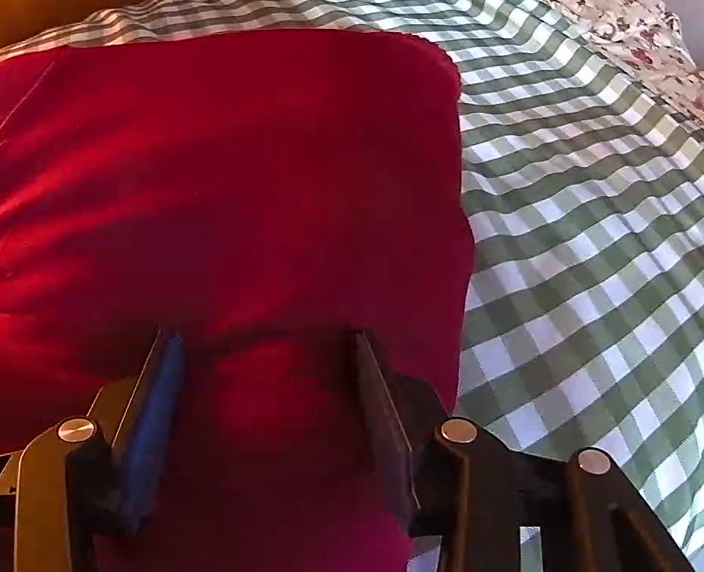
Please tell me the depth of the bed at (612, 208) as seen from the camera. Write 'missing' for anything that's not in the picture.

25.5 cm.

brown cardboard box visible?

No.

What distance separates point (205, 400) from the camera?

10.8 cm.

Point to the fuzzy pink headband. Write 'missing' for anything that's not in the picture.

missing

Range to the red cloth at (192, 193)? Write 'missing' for anything that's not in the picture.

13.9 cm.

